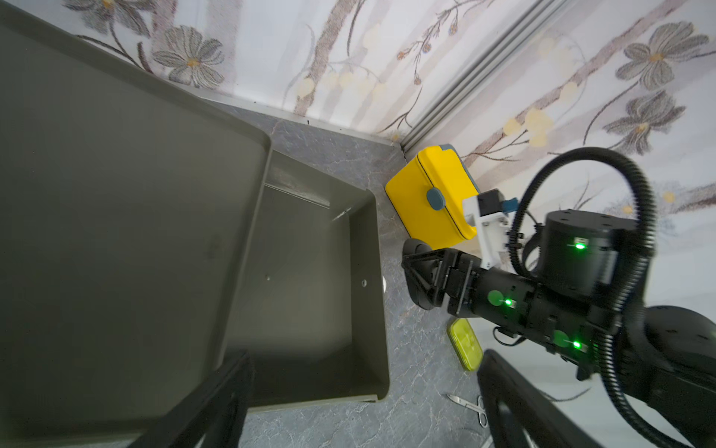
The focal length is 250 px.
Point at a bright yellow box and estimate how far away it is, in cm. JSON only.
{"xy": [429, 189], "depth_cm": 56.2}
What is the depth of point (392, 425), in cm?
40.1
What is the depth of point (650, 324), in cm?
18.8
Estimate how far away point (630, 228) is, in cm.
18.4
